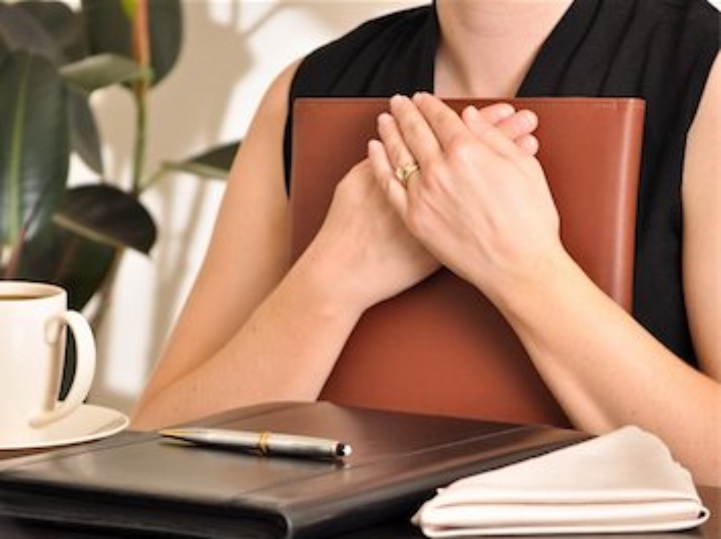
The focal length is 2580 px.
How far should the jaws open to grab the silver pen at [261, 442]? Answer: Around 1 centimeter
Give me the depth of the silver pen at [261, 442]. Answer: Around 137 centimeters
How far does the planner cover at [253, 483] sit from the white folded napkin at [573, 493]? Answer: Around 16 centimeters
